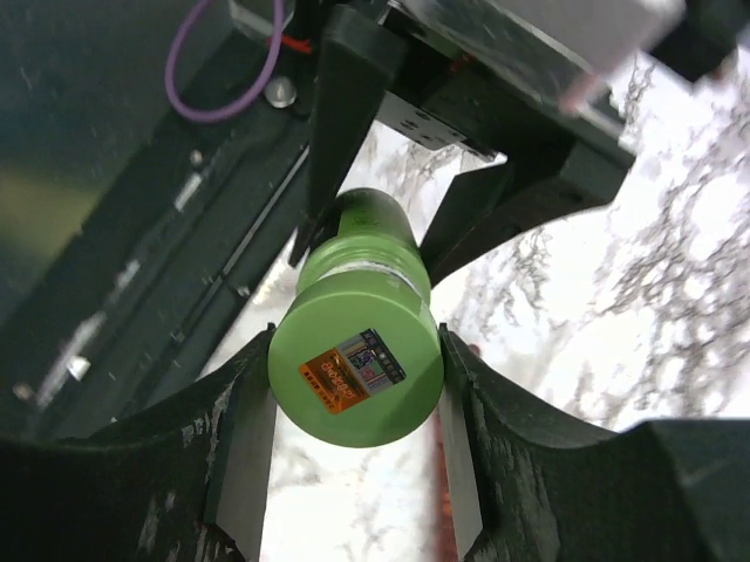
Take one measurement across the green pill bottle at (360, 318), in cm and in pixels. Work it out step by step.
Real span ≈ 4.4 cm
Endpoints: (297, 292), (441, 353)
Span in the image = sqrt((441 - 297)^2 + (353 - 292)^2) = 156 px
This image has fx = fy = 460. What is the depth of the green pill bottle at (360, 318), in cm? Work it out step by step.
Depth = focal length * real span / span in the image = 460 * 4.4 / 156 = 13.0 cm
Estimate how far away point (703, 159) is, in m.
0.477
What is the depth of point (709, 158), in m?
0.479
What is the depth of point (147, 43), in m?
0.436
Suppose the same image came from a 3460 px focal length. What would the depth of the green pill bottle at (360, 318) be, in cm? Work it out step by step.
Depth = focal length * real span / span in the image = 3460 * 4.4 / 156 = 97.6 cm
